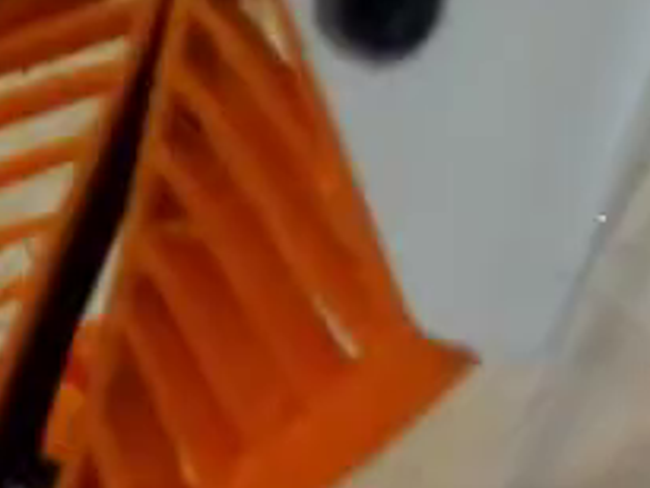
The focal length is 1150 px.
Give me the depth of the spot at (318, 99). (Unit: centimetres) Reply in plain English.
The camera is 9.9 centimetres from the spot at (318, 99).
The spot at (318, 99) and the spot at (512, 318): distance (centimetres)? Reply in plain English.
Somewhere around 2.4 centimetres.
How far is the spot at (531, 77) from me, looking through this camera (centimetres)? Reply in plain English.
That's 9.4 centimetres.
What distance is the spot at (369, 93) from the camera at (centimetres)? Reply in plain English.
Depth: 9.7 centimetres.
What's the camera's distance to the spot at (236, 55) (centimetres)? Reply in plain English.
Roughly 10.2 centimetres from the viewpoint.
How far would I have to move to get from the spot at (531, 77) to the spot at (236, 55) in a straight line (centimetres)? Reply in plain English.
About 2.5 centimetres.
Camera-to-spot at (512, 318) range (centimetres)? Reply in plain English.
The depth is 9.8 centimetres.
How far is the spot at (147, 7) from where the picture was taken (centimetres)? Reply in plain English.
About 10.5 centimetres from the camera.
